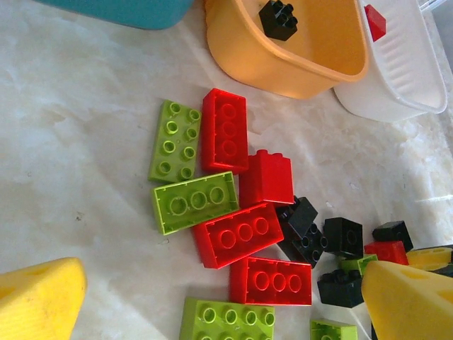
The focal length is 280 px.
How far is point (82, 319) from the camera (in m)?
0.158
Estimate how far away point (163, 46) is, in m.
0.236
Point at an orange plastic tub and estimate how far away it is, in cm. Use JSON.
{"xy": [324, 54], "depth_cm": 31.5}
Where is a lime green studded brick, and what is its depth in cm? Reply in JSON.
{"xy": [208, 320], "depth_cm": 17.3}
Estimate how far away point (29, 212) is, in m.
0.159
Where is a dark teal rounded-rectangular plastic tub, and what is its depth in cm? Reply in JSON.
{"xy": [146, 14], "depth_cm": 20.6}
